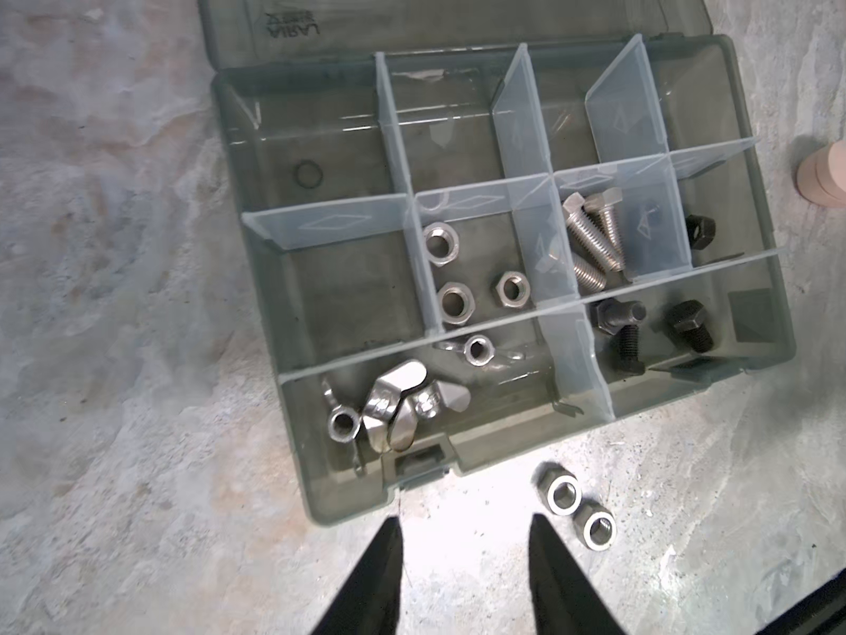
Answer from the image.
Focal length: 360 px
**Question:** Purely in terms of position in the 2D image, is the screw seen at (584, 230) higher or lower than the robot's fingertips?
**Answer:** higher

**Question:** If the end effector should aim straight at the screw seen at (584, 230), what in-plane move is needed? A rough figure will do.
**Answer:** 3 in to the right, 1 in up

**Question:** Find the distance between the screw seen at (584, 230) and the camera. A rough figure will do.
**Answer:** 9 in

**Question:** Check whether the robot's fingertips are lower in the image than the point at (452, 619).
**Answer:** no

